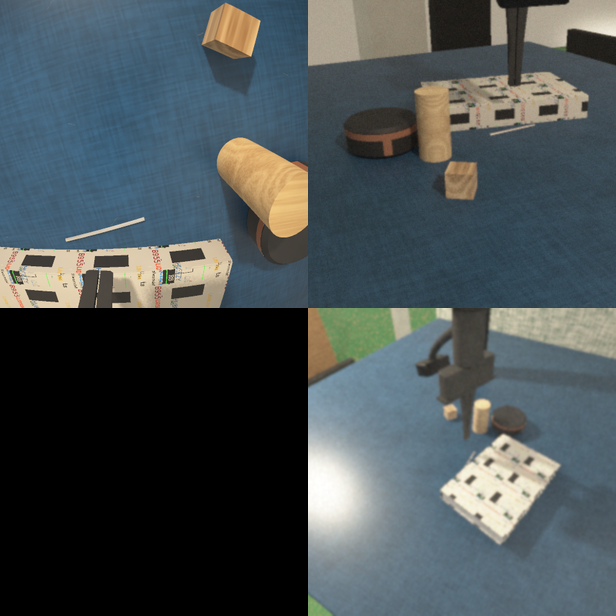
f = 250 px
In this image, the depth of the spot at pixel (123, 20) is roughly 5.5 inches.
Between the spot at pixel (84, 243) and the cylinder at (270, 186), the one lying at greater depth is the spot at pixel (84, 243).
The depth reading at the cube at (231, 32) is 5.0 inches.
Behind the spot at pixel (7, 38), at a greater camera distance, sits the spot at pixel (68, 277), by 1.0 inches.
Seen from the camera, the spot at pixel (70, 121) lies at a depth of 6.1 inches.
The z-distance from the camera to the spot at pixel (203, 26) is 5.8 inches.
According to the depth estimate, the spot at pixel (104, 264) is 6.7 inches from the camera.
